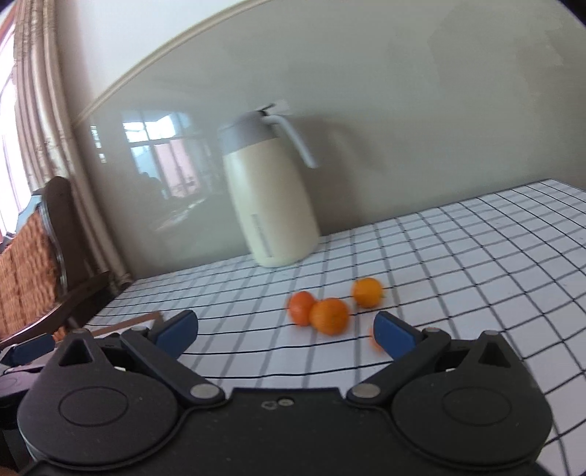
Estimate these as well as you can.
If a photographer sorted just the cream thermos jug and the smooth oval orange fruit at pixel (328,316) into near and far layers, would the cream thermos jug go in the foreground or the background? The background.
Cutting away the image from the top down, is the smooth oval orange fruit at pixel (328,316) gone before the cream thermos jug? No.
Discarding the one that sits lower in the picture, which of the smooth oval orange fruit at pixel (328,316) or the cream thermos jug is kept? The cream thermos jug.
